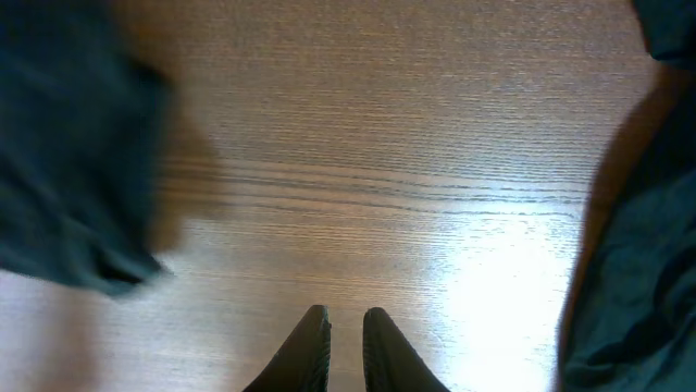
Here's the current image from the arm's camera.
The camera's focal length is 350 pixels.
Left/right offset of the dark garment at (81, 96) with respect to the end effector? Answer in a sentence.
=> The side-to-side move that centers the gripper on the dark garment at (81, 96) is 0.179 m to the left.
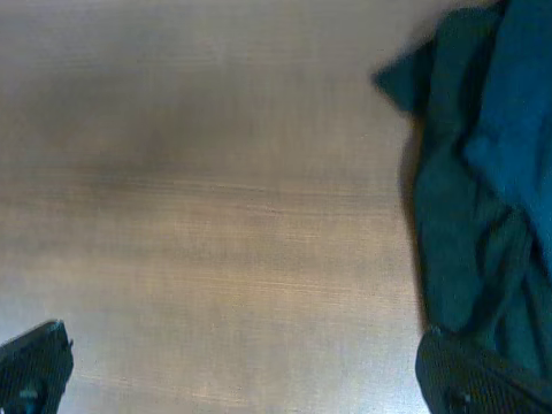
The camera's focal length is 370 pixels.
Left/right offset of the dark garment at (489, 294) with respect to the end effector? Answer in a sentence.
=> The side-to-side move that centers the gripper on the dark garment at (489, 294) is 0.199 m to the right.
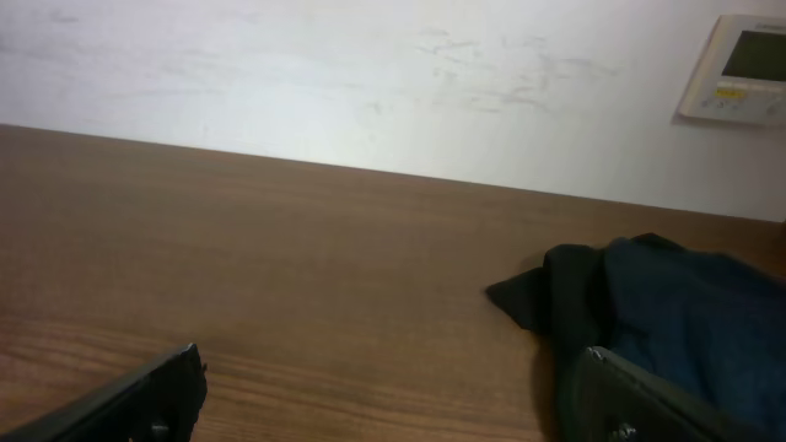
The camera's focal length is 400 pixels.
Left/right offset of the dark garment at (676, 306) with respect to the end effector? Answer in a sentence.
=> The side-to-side move that centers the gripper on the dark garment at (676, 306) is 0.219 m to the right.
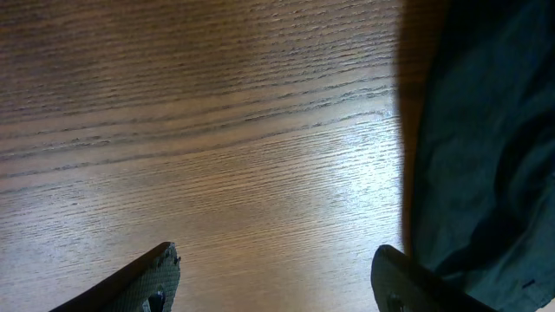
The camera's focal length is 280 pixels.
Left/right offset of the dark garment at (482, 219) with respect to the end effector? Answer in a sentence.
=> The side-to-side move that centers the gripper on the dark garment at (482, 219) is 0.127 m to the right.
